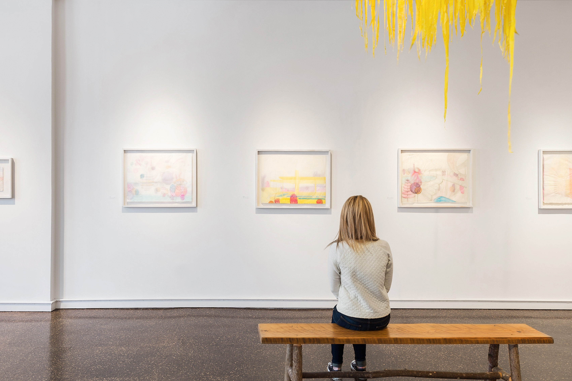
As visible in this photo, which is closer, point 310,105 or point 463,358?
point 463,358

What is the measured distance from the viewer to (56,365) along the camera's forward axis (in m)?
3.50

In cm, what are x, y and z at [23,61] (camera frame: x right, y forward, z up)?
(-342, 511, 167)

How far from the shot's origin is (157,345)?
4066 millimetres

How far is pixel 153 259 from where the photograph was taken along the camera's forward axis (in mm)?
5408

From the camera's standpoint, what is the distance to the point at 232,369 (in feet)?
11.6

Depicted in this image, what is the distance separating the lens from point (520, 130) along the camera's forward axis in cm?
589

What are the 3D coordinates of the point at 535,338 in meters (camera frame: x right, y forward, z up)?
(1.64, 2.95, -0.99)

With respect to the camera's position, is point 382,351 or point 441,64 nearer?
point 382,351

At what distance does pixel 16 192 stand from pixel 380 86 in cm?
499

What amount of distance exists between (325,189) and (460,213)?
182cm

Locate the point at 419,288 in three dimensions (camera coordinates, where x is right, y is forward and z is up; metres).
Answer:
(1.74, 5.75, -1.30)

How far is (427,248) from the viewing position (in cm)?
576

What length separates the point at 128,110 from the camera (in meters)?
5.38

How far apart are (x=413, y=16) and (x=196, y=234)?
3.75 metres

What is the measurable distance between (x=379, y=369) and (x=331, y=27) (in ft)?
13.8

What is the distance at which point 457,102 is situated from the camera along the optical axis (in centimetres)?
582

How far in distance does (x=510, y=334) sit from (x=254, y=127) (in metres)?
3.70

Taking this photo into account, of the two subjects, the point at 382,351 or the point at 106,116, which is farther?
the point at 106,116

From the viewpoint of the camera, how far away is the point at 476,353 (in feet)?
13.6

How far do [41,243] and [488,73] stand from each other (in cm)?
630
